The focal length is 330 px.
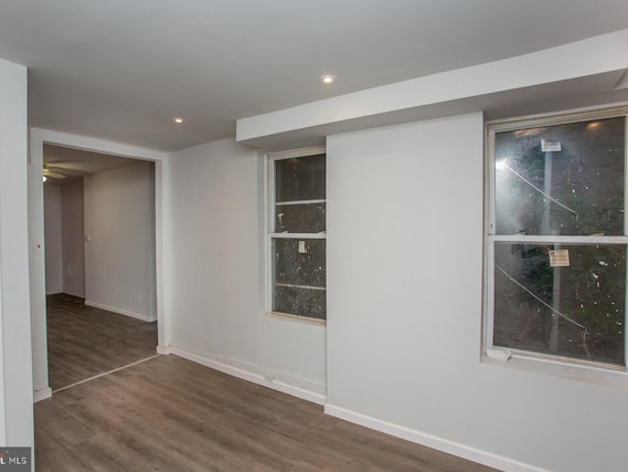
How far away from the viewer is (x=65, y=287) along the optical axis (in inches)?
292

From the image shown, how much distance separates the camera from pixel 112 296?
6076 mm

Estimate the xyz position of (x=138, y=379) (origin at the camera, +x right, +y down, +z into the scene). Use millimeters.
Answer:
(-1818, 1484, 3346)

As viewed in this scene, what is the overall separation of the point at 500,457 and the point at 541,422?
354 millimetres

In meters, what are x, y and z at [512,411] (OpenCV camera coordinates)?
(1.27, 1.13, 2.12)

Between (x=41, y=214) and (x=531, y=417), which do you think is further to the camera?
(x=41, y=214)

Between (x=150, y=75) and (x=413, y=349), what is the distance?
256cm

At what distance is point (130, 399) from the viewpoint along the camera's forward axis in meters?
2.96

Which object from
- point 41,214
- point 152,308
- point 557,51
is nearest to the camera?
point 557,51

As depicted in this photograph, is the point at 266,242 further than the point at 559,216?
Yes

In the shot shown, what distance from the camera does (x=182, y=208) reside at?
402cm

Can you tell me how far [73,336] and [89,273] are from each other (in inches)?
90.2

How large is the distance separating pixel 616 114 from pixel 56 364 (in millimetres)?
5574

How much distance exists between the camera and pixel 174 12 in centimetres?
142

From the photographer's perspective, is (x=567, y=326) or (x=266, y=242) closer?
(x=567, y=326)

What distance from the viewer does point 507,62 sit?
1.85 meters

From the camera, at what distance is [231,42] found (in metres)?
1.66

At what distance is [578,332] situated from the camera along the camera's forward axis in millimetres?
2183

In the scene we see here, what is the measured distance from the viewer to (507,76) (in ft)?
6.08

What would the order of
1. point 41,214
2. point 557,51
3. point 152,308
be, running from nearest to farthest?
point 557,51 < point 41,214 < point 152,308

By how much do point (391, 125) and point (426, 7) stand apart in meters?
1.09

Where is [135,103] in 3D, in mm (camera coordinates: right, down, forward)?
(-1366, -1011, 2468)

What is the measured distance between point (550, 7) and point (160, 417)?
361 cm
